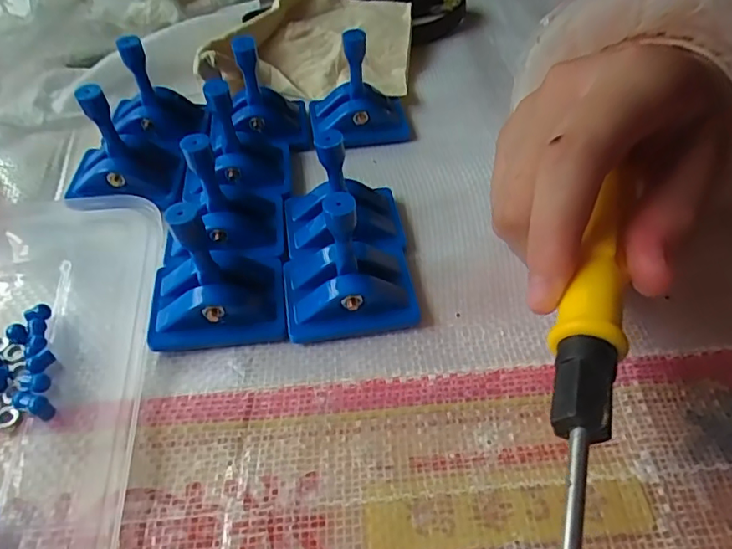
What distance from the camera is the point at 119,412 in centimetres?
16.2

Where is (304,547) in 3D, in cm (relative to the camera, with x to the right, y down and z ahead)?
(-1.6, 7.0, 13.8)

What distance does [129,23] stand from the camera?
0.321m

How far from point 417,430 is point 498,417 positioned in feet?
0.082

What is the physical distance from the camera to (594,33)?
0.198m

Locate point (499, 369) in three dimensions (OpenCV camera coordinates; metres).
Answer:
(0.042, 0.030, 0.171)

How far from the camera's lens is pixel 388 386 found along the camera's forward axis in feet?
0.550

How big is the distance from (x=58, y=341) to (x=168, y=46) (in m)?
0.171

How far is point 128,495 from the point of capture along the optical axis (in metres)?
0.149

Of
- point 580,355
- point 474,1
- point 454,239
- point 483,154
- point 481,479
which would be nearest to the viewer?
point 580,355

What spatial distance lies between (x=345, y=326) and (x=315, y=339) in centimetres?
1.1

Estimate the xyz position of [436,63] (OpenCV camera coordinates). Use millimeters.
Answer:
(39, -117, 300)

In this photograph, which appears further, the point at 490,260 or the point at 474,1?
the point at 474,1

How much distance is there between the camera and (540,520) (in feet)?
0.460

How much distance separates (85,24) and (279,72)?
12.4cm

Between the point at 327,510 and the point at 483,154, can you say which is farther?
the point at 483,154

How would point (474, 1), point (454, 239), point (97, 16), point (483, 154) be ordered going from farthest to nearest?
point (474, 1) → point (97, 16) → point (483, 154) → point (454, 239)

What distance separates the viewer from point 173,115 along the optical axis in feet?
0.817

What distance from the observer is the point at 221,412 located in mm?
163

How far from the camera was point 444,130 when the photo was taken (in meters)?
0.260

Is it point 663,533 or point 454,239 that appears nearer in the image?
point 663,533

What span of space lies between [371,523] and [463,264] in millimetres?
97

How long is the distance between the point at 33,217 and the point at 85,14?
15.6 centimetres
